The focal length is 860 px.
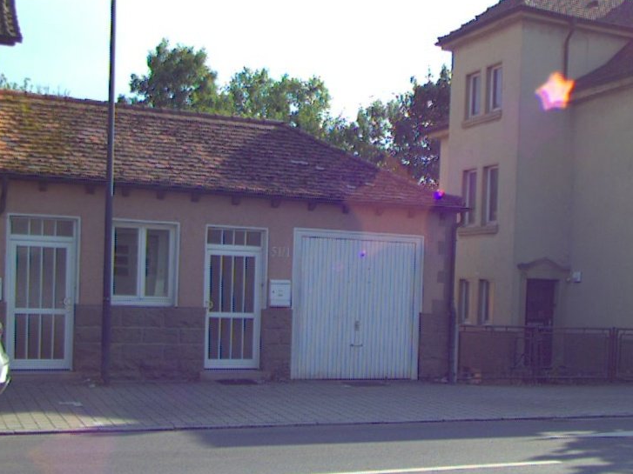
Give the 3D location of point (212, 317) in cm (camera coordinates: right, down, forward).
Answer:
(-176, 132, 1430)

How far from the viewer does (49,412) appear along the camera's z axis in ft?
34.8

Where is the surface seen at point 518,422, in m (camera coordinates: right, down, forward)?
(2.72, 2.41, 11.56)

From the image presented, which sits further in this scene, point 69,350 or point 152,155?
point 152,155

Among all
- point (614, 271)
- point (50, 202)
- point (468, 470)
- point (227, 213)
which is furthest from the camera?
point (614, 271)

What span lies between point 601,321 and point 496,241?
3.04 metres

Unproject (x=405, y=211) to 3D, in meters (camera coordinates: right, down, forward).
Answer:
(1.59, -0.43, 15.76)

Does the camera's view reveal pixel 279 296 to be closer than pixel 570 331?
Yes

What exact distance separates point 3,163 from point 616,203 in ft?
44.7

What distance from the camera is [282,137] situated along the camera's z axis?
16.9 m

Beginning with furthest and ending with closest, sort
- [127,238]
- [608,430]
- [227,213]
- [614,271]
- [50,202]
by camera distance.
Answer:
[614,271]
[127,238]
[227,213]
[50,202]
[608,430]

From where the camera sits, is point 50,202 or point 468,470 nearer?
point 468,470

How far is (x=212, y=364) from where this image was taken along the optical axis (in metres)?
14.4

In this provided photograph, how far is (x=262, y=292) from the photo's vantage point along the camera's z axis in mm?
14611

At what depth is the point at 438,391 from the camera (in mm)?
14083

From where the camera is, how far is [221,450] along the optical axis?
8691mm

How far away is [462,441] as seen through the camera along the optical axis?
9753mm

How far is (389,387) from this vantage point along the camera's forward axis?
14.3m

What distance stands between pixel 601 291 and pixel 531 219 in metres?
2.35

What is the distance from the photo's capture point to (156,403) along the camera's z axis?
1166 cm

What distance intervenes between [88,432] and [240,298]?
6435 mm

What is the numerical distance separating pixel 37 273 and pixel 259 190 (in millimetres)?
3819

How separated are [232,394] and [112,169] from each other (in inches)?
157
